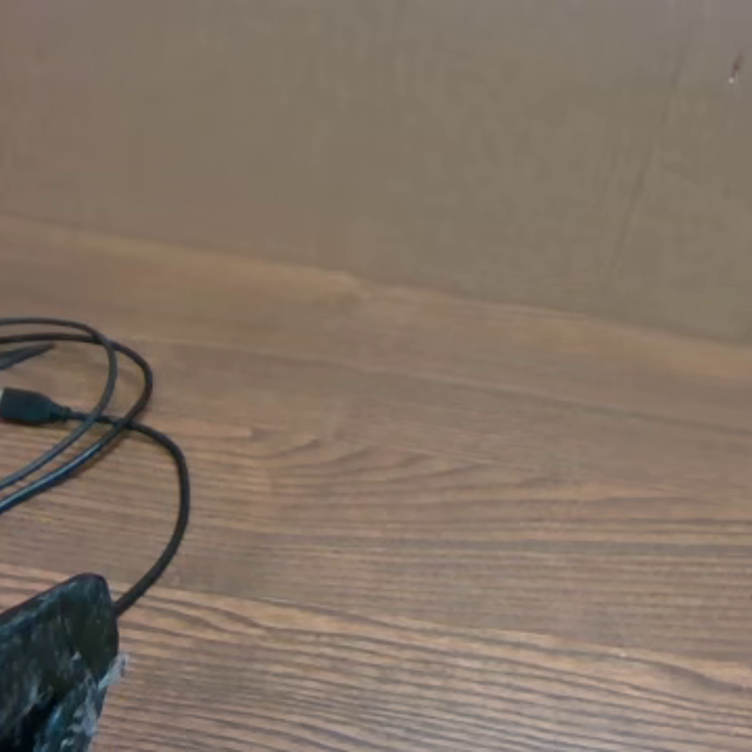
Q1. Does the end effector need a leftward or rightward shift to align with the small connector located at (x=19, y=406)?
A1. The small connector located at (x=19, y=406)? left.

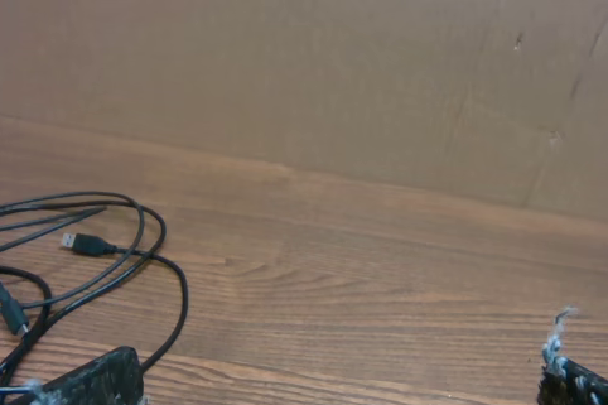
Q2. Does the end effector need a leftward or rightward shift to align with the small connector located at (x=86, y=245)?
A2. The small connector located at (x=86, y=245)? left.

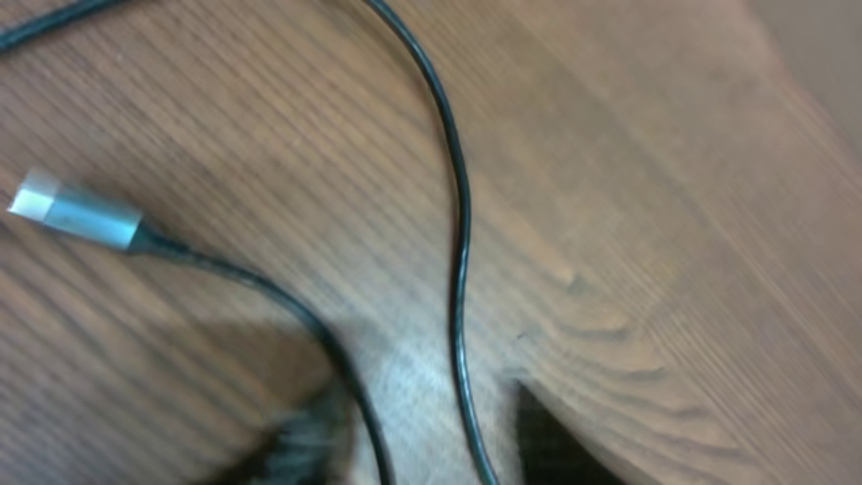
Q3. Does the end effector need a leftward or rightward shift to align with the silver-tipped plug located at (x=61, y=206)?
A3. The silver-tipped plug located at (x=61, y=206)? left.

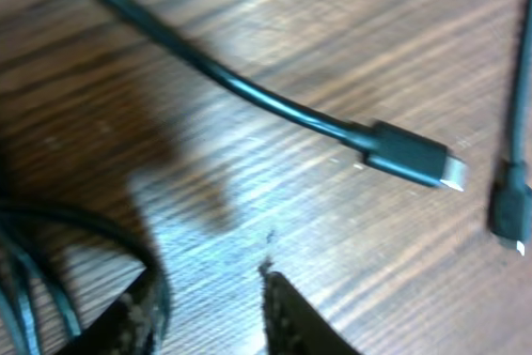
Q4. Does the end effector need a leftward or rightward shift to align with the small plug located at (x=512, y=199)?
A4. The small plug located at (x=512, y=199)? right.

